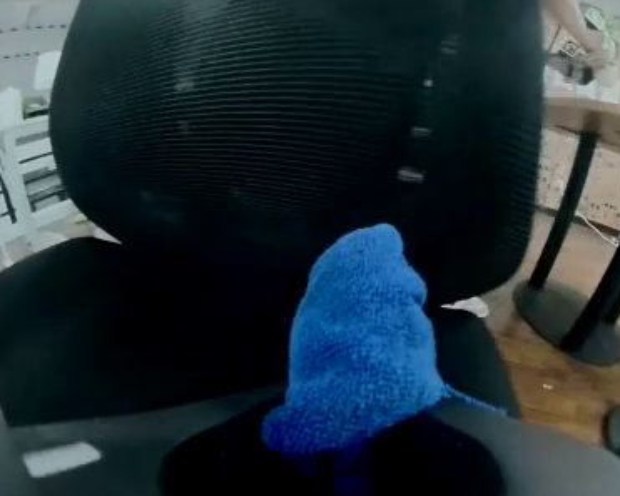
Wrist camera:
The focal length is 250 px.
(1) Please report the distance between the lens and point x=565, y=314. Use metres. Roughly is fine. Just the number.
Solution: 0.70
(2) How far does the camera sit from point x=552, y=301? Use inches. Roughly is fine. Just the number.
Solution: 31
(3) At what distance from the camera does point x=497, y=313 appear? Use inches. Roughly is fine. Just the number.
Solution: 30
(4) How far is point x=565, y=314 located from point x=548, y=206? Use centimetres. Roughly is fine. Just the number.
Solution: 200
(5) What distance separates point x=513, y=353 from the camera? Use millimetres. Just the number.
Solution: 599
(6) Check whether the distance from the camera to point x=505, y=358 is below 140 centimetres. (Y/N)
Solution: Y
